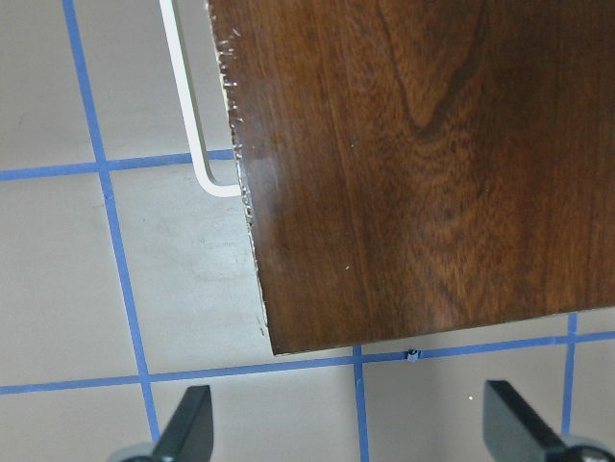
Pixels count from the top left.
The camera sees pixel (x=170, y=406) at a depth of 20.0 inches.
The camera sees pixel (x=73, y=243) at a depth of 18.1 inches.
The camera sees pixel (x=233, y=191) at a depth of 11.5 inches.
